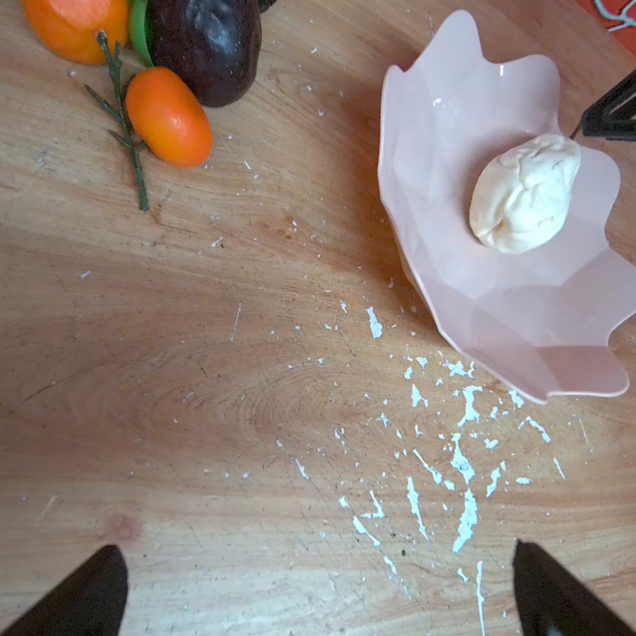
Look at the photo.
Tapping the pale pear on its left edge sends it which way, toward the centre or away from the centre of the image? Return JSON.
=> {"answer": "away from the centre"}
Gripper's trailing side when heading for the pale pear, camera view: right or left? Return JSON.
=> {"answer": "left"}
